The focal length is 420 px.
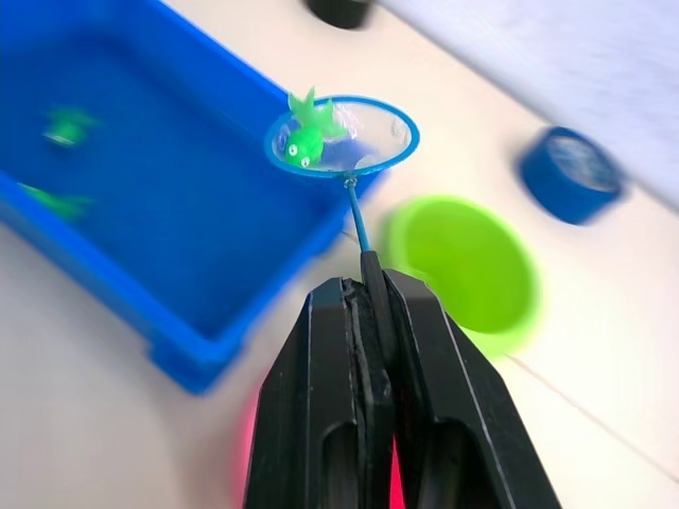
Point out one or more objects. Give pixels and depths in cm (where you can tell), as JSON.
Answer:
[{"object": "net", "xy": [342, 136]}, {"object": "green fish", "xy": [303, 138], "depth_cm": 20.9}]

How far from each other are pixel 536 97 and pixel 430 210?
406 millimetres

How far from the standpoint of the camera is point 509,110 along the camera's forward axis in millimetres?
585

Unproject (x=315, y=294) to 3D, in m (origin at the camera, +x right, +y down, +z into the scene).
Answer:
(-0.005, 0.008, 0.079)

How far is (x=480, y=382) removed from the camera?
0.06m

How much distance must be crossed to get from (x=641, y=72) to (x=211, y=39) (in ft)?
1.69

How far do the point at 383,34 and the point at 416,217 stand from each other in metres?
0.38

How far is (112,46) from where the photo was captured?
349mm

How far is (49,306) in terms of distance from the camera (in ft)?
0.83

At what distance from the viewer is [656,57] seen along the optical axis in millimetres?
496

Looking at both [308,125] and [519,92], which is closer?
[308,125]

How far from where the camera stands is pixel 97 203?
27.5cm

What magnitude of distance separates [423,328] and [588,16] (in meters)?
0.60

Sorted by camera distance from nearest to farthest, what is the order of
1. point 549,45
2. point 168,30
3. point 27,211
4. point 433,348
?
point 433,348 < point 27,211 < point 168,30 < point 549,45

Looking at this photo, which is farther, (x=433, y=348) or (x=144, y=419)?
(x=144, y=419)

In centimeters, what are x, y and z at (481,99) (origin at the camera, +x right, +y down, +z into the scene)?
(19.5, -21.1, 57.4)

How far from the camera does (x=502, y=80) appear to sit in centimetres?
59.2

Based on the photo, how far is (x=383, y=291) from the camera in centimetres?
8.1
